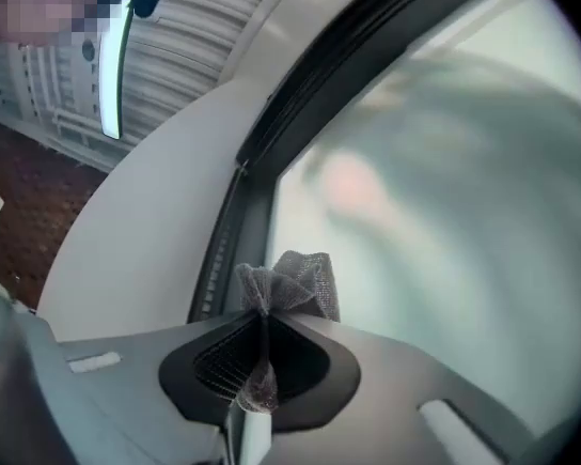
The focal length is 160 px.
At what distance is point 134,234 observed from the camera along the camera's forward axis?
0.241 meters

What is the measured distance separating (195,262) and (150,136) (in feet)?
1.363

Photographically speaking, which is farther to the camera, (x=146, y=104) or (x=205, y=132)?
(x=146, y=104)

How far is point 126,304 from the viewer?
0.189 m

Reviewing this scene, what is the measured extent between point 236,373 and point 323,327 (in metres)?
0.057

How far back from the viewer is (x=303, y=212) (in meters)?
0.244

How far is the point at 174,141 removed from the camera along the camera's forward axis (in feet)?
1.257

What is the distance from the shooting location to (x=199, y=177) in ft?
1.275

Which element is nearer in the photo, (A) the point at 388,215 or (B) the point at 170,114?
(A) the point at 388,215

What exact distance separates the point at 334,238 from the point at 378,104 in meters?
0.208

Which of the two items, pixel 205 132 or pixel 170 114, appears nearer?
pixel 205 132

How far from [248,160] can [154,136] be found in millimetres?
328

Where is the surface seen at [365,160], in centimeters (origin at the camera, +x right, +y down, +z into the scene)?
(9.1, -8.5, 17.9)

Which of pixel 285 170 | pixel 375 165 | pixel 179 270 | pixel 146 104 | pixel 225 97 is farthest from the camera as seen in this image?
pixel 146 104

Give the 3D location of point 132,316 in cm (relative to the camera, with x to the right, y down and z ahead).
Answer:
(-27.6, 15.3, 18.8)

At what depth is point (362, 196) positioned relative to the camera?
16.7 centimetres

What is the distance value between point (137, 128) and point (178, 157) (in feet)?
6.524

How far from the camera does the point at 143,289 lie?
0.720 ft

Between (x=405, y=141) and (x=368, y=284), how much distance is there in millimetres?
148

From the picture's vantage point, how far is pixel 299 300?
0.363 ft

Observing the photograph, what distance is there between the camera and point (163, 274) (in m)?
0.253

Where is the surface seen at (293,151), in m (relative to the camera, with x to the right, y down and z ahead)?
(0.009, -0.185, 0.349)

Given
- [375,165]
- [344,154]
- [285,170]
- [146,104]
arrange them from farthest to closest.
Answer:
[146,104] > [285,170] > [344,154] > [375,165]
